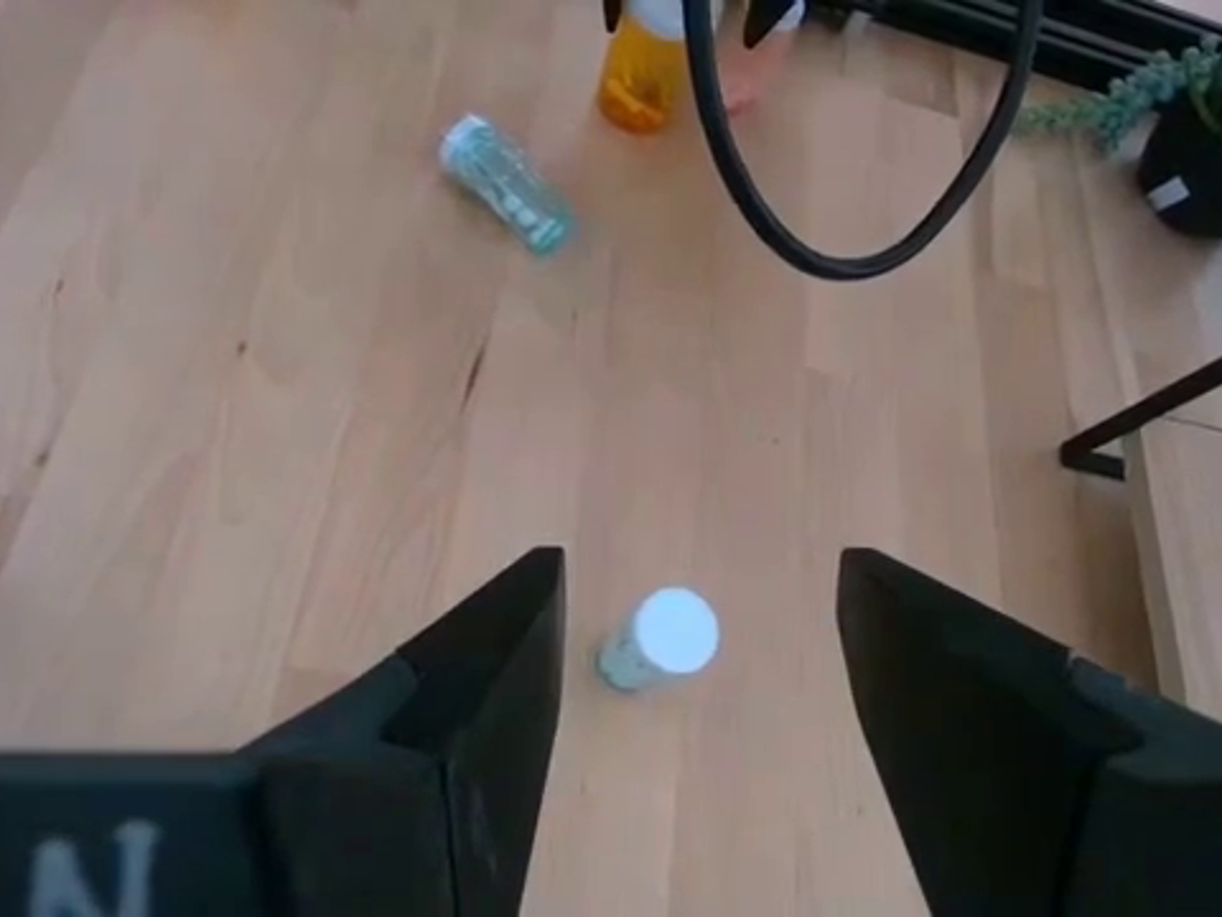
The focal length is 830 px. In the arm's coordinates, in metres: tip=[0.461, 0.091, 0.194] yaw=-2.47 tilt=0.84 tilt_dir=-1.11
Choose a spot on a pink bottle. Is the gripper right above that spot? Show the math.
Pink bottle: at (749, 64)
Where the gripper would land: (512, 759)
Error right in the image ≈ 0.093 m
Error up in the image ≈ 0.323 m
Image right, in the arm's axes = (cos(yaw), sin(yaw)) = (cos(-2.47), sin(-2.47)) = (-0.783, -0.622)
Image up, in the arm's axes = (-sin(yaw), cos(yaw)) = (0.622, -0.783)
Move = error right * image right + error up * image up = 0.093 * (-0.783, -0.622) + 0.323 * (0.622, -0.783) = (0.128, -0.311) m
New position = tip + move = (0.461, 0.091) + (0.128, -0.311) = (0.589, -0.220) m
Distance to move = sqrt(0.128^2 + (-0.311)^2) = 0.336 m
Lined up (within 0.02 m)? 0.336 >= 0.02, so no
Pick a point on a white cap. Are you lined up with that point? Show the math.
White cap: at (675, 622)
Where the gripper would land: (512, 759)
Error right in the image ≈ 0.041 m
Error up in the image ≈ 0.034 m
Image right, in the arm's axes = (cos(yaw), sin(yaw)) = (cos(-2.47), sin(-2.47)) = (-0.783, -0.622)
Image up, in the arm's axes = (-sin(yaw), cos(yaw)) = (0.622, -0.783)
Move = error right * image right + error up * image up = 0.041 * (-0.783, -0.622) + 0.034 * (0.622, -0.783) = (-0.011, -0.052) m
New position = tip + move = (0.461, 0.091) + (-0.011, -0.052) = (0.450, 0.039) m
Distance to move = sqrt((-0.011)^2 + (-0.052)^2) = 0.053 m
Lined up (within 0.02 m)? 0.053 >= 0.02, so no
